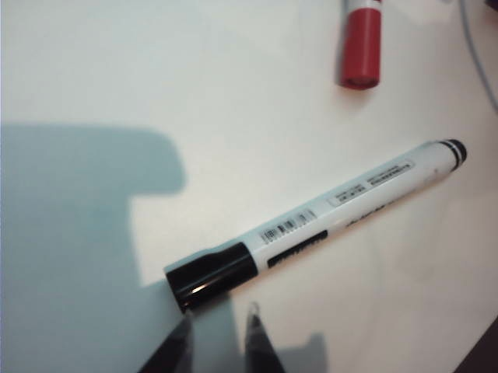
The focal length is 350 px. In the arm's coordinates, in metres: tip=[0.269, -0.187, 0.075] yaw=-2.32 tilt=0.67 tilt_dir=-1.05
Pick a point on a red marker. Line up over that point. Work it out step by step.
Red marker: at (360, 71)
Going straight down, the gripper lands at: (208, 304)
Offset right in the picture: about 0.062 m
Offset up in the picture: about 0.096 m
Picture right, in the arm's axes = (cos(yaw), sin(yaw)) = (cos(-2.32), sin(-2.32)) = (-0.681, -0.732)
Picture up, in the arm's axes = (-sin(yaw), cos(yaw)) = (0.732, -0.681)
Move = offset right * picture right + offset up * picture up = 0.062 * (-0.681, -0.732) + 0.096 * (0.732, -0.681) = (0.028, -0.111) m
Goal = tip + move = (0.269, -0.187) + (0.028, -0.111) = (0.297, -0.298) m
Distance to move = sqrt(0.028^2 + (-0.111)^2) = 0.114 m
Lined up already (within 0.02 m)? 0.114 >= 0.02, so no
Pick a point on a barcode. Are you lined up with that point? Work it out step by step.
Barcode: at (299, 219)
Going straight down, the gripper lands at: (208, 304)
Offset right in the picture: about 0.036 m
Offset up in the picture: about 0.032 m
Picture right, in the arm's axes = (cos(yaw), sin(yaw)) = (cos(-2.32), sin(-2.32)) = (-0.681, -0.732)
Picture up, in the arm's axes = (-sin(yaw), cos(yaw)) = (0.732, -0.681)
Move = offset right * picture right + offset up * picture up = 0.036 * (-0.681, -0.732) + 0.032 * (0.732, -0.681) = (-0.001, -0.048) m
Goal = tip + move = (0.269, -0.187) + (-0.001, -0.048) = (0.268, -0.235) m
Distance to move = sqrt((-0.001)^2 + (-0.048)^2) = 0.048 m
Lined up (within 0.02 m)? 0.048 >= 0.02, so no
